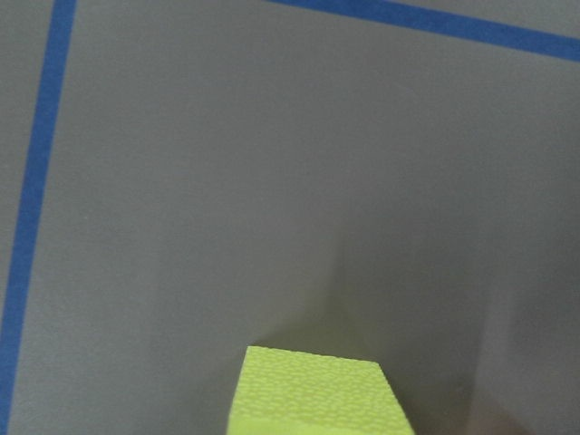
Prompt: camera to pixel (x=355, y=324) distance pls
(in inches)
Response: Depth: 7.6 in.

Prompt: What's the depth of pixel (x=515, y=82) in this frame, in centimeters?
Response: 18.7 cm from the camera.

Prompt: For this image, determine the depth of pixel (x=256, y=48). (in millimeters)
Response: It's 186 mm away.

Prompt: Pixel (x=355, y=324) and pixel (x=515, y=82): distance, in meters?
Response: Roughly 0.130 m.

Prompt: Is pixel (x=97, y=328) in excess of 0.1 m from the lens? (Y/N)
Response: Y.

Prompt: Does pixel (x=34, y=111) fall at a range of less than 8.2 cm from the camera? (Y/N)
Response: N.

